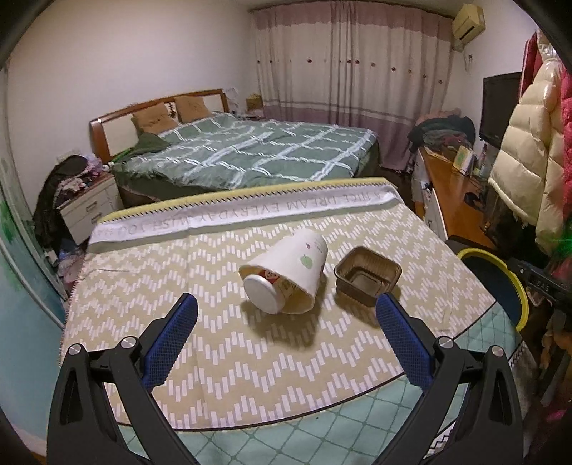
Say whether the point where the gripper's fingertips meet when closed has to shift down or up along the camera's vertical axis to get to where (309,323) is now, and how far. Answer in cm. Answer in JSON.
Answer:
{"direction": "down", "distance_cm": 5.9}

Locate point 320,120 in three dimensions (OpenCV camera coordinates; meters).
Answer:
(0.535, -1.682, 2.852)

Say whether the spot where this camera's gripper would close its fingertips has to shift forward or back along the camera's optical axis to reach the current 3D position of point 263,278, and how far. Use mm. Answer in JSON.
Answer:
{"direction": "forward", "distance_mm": 75}

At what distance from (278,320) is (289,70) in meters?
3.497

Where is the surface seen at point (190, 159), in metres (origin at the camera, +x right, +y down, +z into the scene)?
(-0.551, -0.448, 1.158)

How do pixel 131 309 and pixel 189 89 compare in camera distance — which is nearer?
pixel 131 309

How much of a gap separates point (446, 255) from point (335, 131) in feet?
6.179

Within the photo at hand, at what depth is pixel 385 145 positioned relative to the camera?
2.593 m

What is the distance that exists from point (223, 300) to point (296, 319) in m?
0.086

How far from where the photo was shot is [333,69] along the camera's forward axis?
2355 mm

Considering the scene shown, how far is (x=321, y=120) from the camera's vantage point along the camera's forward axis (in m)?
2.848

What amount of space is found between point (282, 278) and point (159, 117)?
2420 millimetres

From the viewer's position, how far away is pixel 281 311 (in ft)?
0.743

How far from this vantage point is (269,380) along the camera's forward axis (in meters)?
0.170

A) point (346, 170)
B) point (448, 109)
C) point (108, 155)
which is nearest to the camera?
point (346, 170)

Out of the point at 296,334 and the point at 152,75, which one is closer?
the point at 296,334

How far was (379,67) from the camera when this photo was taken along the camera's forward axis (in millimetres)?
2058

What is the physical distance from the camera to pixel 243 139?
5.091 feet

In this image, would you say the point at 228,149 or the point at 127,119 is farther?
the point at 127,119

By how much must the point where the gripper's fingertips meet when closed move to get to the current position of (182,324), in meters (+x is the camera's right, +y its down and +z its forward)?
(-0.047, 0.006, -0.043)

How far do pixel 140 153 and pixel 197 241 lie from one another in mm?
1664

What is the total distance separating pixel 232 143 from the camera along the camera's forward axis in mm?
1471

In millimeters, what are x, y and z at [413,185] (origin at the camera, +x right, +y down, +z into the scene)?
(1262, -490, 1834)

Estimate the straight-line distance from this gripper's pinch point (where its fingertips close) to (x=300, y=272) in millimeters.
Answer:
78

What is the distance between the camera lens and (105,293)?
0.231 m

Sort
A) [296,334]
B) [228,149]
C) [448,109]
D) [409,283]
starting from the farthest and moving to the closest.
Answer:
[448,109] → [228,149] → [409,283] → [296,334]

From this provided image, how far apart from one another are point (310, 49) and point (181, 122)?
2084 millimetres
